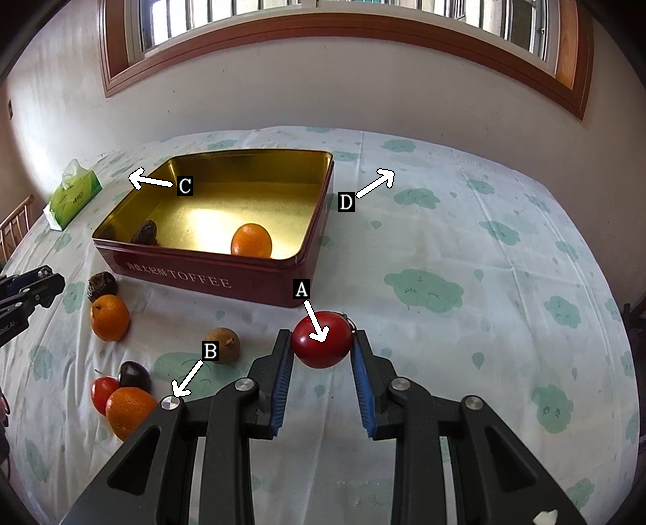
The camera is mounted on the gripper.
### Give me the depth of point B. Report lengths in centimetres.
13.9

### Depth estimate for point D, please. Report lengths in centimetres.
32.8

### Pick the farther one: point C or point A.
point C

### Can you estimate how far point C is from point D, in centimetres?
49.1

